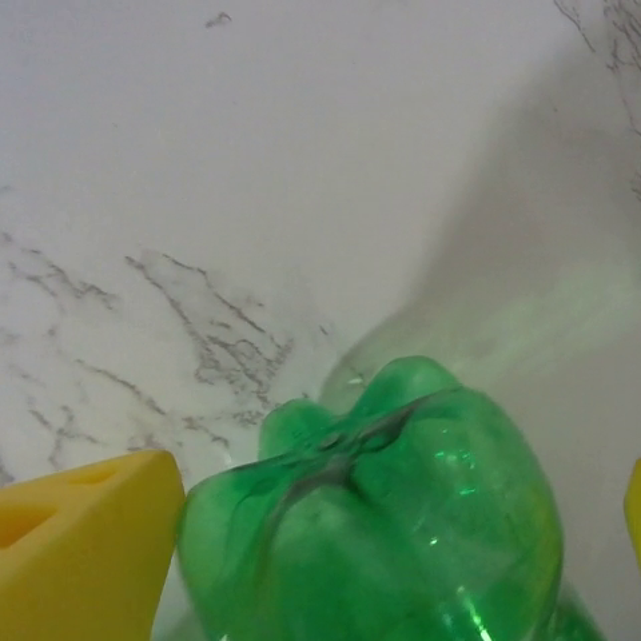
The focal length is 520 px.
Depth reading at the green bottle at (375, 521)? A rough figure will do. Reply in plain English.
Answer:
From the viewpoint of this photo, the green bottle at (375, 521) is 3 inches away.
